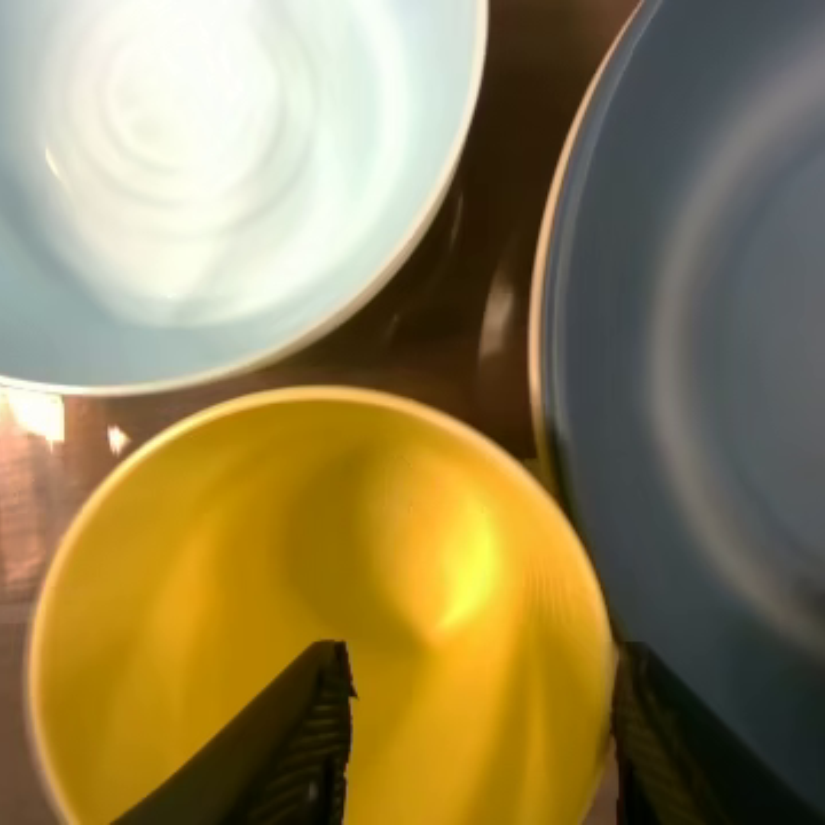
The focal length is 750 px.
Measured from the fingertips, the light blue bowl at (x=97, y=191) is 0.126 metres away.
